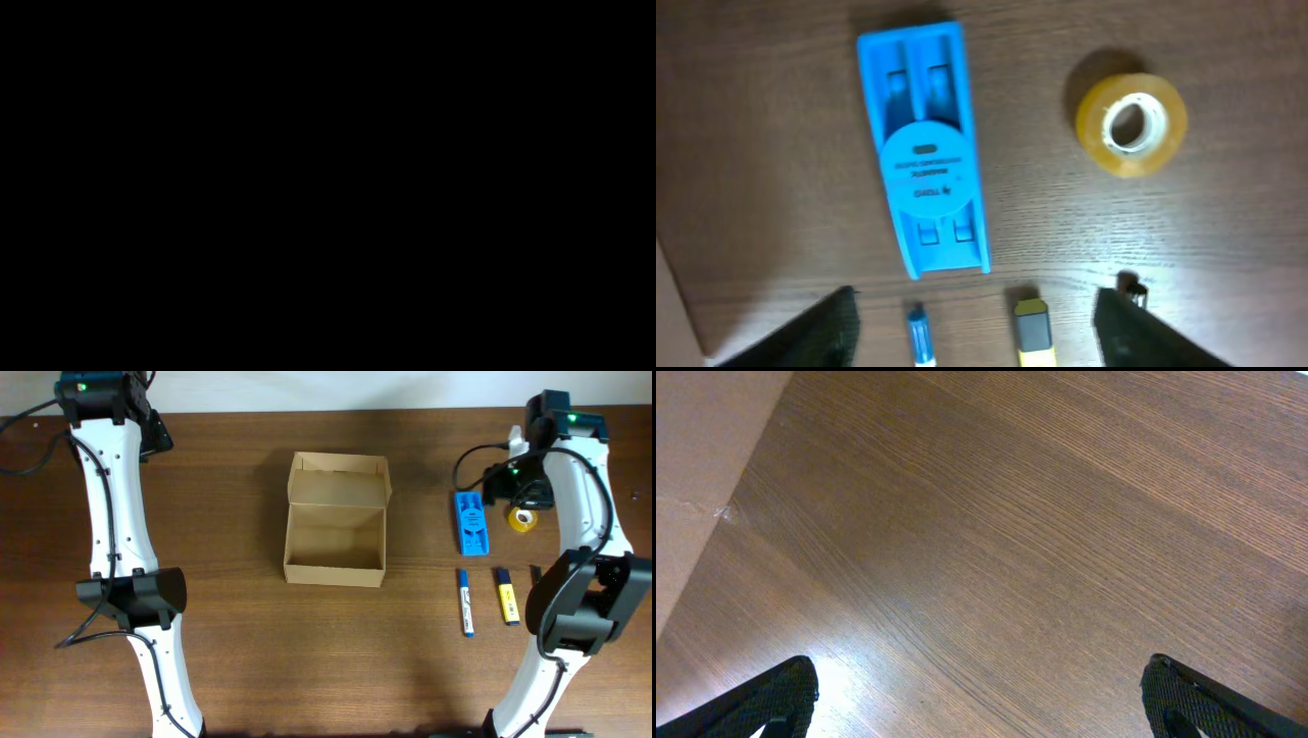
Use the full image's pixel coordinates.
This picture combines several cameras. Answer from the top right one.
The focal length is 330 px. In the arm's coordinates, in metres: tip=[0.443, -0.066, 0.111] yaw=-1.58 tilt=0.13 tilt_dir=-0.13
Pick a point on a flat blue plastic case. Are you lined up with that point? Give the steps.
Flat blue plastic case: at (926, 152)
Where the gripper would land: (977, 195)
Offset right in the image ≈ -0.027 m
Offset up in the image ≈ 0.024 m
Image right, in the arm's axes = (cos(yaw), sin(yaw)) = (cos(-1.58), sin(-1.58)) = (-0.009, -1.000)
Image up, in the arm's axes = (-sin(yaw), cos(yaw)) = (1.000, -0.009)
Move = offset right · image right + offset up · image up = -0.027 · (-0.009, -1.000) + 0.024 · (1.000, -0.009) = (0.024, 0.027) m
Target = tip + move = (0.443, -0.066) + (0.024, 0.027) = (0.467, -0.039) m
Length of the move = √(0.024² + 0.027²) = 0.036 m
Lined up (within 0.02 m)? 0.036 ≥ 0.02, so no
